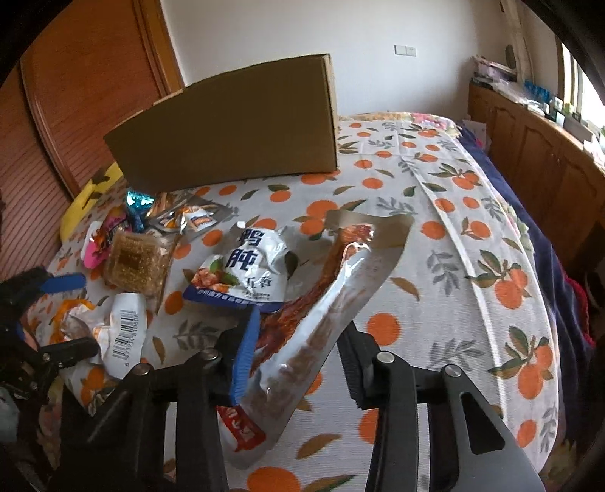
### Check if the point at (145, 162) is closer to camera than the point at (323, 200).
A: Yes B: No
B

### Of the point at (130, 318) and the point at (283, 147), which sits deeper in the scene?
A: the point at (130, 318) B: the point at (283, 147)
B

### Quick one: depth of the point at (404, 259)?
A: 8.9 in B: 4.0 in C: 2.7 in D: 6.0 in
D

### Estimate the distance from the camera to the point at (345, 257).
A: 4.6 in B: 9.0 in
A

